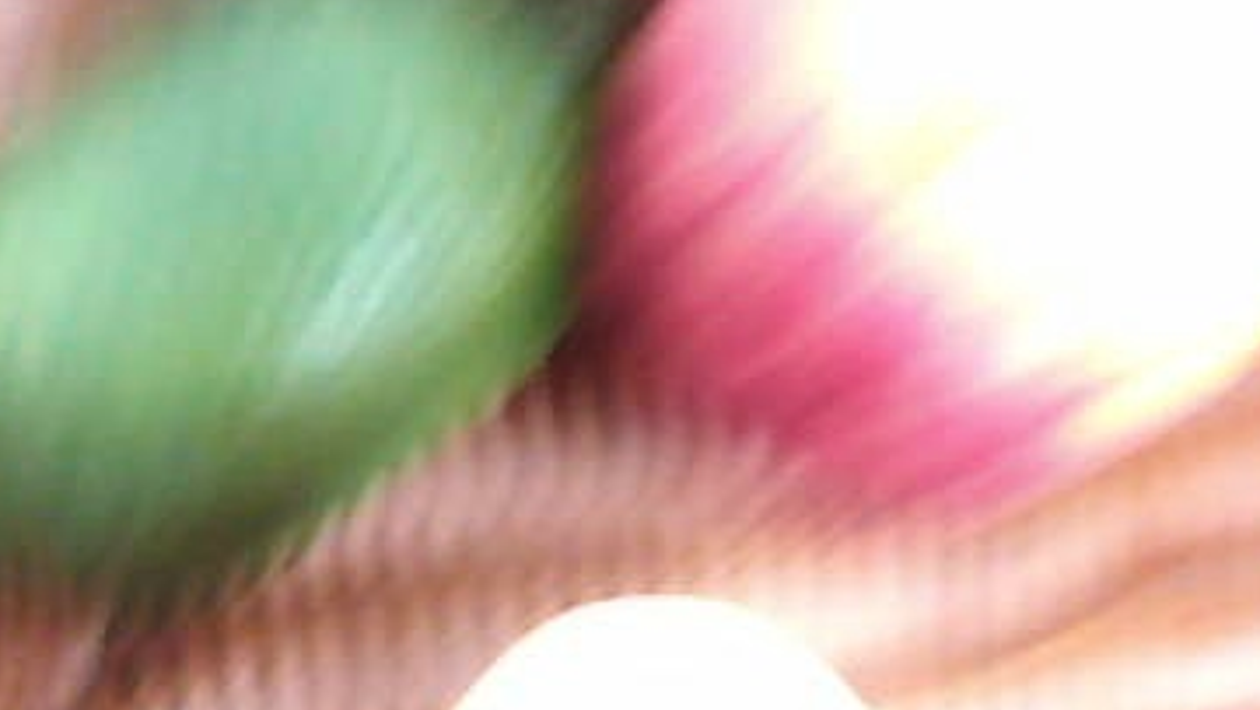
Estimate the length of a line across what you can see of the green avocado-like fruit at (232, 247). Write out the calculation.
Real size ≈ 4.9 cm
Endpoints: (105, 63), (384, 466)
Size in pixels = √((384 − 105)² + (466 − 63)²) = 490 px
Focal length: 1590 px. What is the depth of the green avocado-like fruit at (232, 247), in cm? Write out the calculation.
Distance from the camera = focal length × real size ÷ size in pixels = 1590 × 4.9 ÷ 490 = 15.9 cm
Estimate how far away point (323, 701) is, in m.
0.200
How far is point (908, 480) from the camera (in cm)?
16.1
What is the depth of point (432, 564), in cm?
20.3
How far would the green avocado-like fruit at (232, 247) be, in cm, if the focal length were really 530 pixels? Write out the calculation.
Distance from the camera = focal length × real size ÷ size in pixels = 530 × 4.9 ÷ 490 = 5.3 cm
